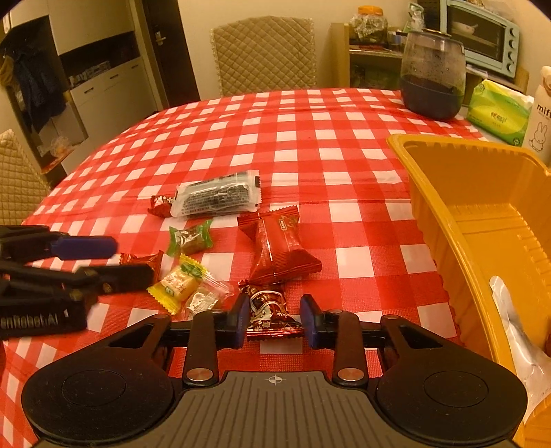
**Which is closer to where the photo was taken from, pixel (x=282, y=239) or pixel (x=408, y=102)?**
Pixel (x=282, y=239)

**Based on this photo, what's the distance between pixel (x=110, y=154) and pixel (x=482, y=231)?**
57.9 centimetres

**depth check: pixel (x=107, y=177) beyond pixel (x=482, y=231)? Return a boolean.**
True

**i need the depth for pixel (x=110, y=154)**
40.0 centimetres

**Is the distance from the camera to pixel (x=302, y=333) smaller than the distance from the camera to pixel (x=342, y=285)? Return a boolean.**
True

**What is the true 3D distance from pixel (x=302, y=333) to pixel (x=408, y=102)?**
43.3 centimetres

